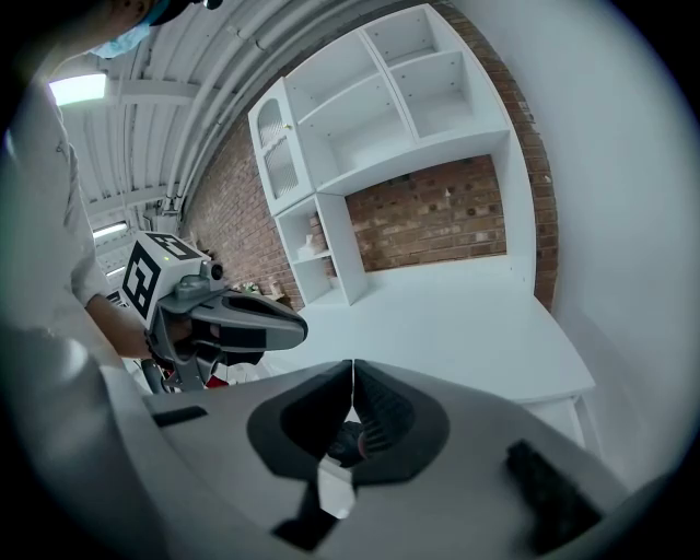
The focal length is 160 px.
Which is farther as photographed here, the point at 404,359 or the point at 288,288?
the point at 288,288

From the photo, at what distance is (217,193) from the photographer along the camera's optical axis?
1555mm

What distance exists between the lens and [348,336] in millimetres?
535

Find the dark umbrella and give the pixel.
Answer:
[348, 441]

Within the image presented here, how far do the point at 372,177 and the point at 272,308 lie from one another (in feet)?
2.19

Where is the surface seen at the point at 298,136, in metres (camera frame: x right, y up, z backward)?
(-0.229, 0.597, -0.556)

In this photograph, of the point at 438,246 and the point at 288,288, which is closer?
the point at 438,246

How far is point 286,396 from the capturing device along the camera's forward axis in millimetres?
56

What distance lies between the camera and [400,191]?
76.8cm

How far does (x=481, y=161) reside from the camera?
542 mm

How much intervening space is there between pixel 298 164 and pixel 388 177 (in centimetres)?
40.4

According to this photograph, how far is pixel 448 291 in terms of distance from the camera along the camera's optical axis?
1.998 feet

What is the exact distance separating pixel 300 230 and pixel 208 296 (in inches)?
32.59

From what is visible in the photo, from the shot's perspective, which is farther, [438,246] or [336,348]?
[438,246]

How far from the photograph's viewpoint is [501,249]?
63.2cm

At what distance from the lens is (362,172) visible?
53.7cm

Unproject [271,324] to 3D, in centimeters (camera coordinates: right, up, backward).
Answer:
(-7.3, -4.3, -13.8)

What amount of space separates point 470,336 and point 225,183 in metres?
2.33
